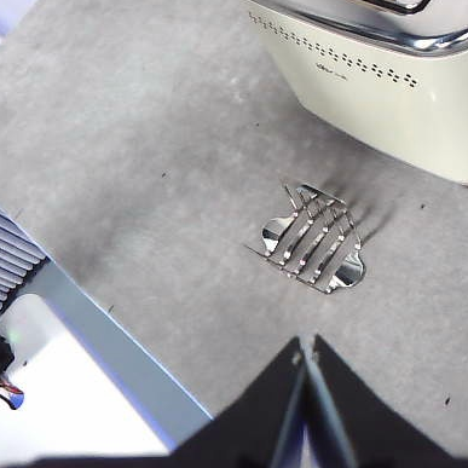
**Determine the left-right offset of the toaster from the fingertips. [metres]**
right 0.084

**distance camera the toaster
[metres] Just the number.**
0.325

